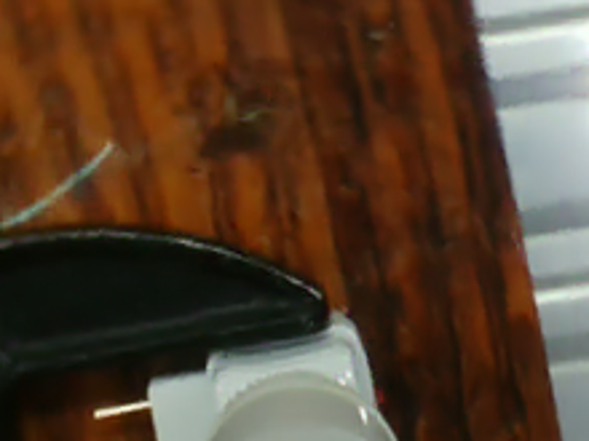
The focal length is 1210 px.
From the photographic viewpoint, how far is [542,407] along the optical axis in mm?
368

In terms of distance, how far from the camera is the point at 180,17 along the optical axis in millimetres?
350

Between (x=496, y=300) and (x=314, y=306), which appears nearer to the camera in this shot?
(x=314, y=306)

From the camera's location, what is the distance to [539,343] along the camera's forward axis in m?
0.366

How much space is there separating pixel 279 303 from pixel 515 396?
0.081 metres

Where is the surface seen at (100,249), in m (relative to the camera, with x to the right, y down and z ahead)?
(-0.055, 0.008, 0.344)

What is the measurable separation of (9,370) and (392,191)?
4.78 inches

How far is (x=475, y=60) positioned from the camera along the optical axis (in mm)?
355

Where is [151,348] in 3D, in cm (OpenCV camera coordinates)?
(-4.1, 3.6, 34.5)

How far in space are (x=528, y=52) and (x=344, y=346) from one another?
10.4cm

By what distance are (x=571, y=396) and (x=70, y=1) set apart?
191 mm

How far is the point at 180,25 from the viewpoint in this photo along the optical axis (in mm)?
350

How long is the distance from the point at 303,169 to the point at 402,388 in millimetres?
73

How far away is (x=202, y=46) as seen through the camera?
0.351 metres

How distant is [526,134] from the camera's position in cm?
35.9

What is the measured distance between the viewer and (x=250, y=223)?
35.8 cm

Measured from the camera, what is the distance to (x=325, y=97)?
35.4cm

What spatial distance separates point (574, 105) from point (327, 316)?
0.097 meters

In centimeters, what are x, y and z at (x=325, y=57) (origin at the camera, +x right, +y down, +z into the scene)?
(0.9, -4.8, 35.3)
